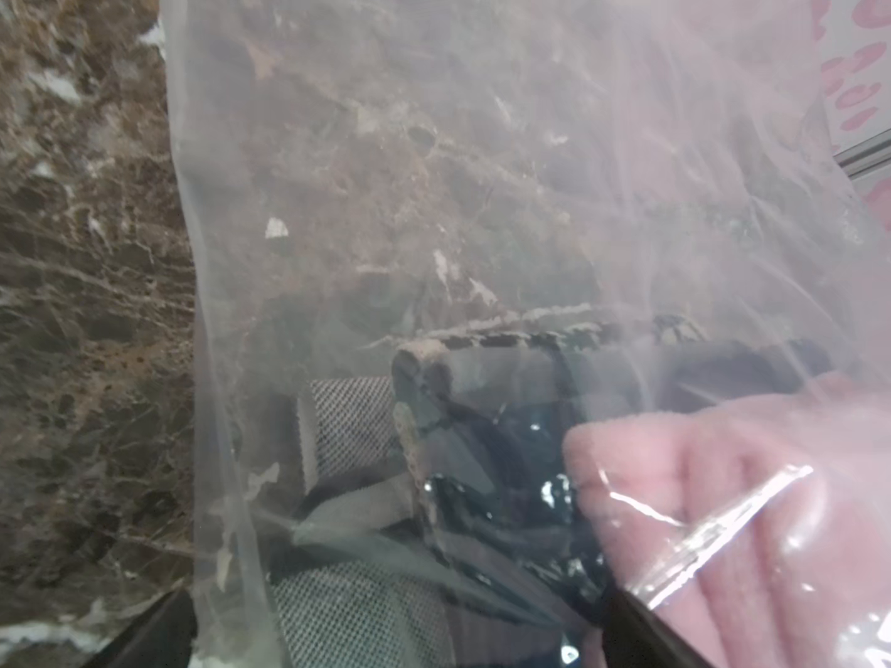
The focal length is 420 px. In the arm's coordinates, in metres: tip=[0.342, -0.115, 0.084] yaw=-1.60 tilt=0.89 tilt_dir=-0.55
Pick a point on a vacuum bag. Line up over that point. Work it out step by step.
Vacuum bag: at (460, 164)
Going straight down, the gripper lands at: (293, 570)
Offset right in the image ≈ 0.081 m
Offset up in the image ≈ 0.196 m
Image right, in the arm's axes = (cos(yaw), sin(yaw)) = (cos(-1.60), sin(-1.60)) = (-0.029, -1.000)
Image up, in the arm's axes = (-sin(yaw), cos(yaw)) = (1.000, -0.029)
Move = offset right × image right + offset up × image up = 0.081 × (-0.029, -1.000) + 0.196 × (1.000, -0.029) = (0.194, -0.087) m
Goal = tip + move = (0.342, -0.115) + (0.194, -0.087) = (0.536, -0.202) m
Length of the move = √(0.194² + (-0.087)²) = 0.213 m
Lined up before the move (within 0.02 m)? 0.213 ≥ 0.02, so no
